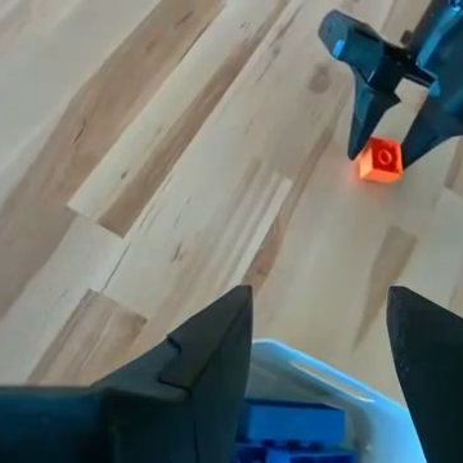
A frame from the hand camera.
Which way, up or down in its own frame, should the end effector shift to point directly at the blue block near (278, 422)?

It's down in the gripper's frame.

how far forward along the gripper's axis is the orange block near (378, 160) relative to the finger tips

That'd be 10.5 inches.

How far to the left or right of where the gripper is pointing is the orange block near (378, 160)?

Around 2.7 inches right.

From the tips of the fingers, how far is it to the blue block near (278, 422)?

I'd put it at 7.1 inches.

